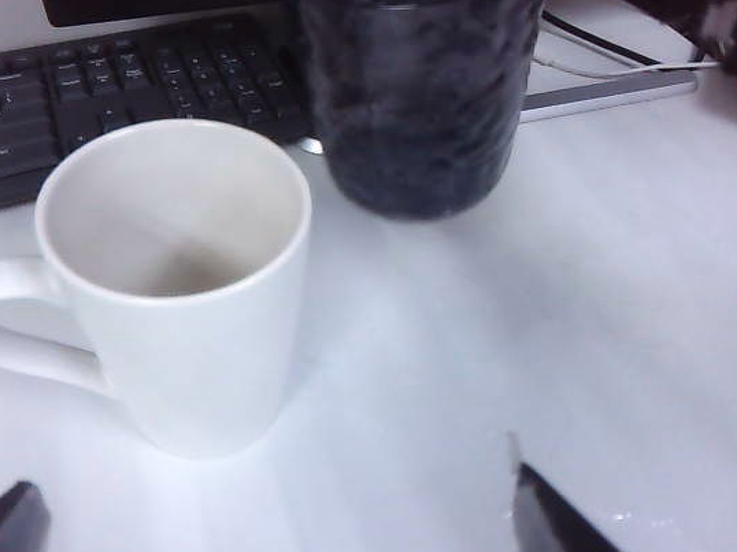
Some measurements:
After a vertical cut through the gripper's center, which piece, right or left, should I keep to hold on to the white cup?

left

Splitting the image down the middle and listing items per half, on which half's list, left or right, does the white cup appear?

left

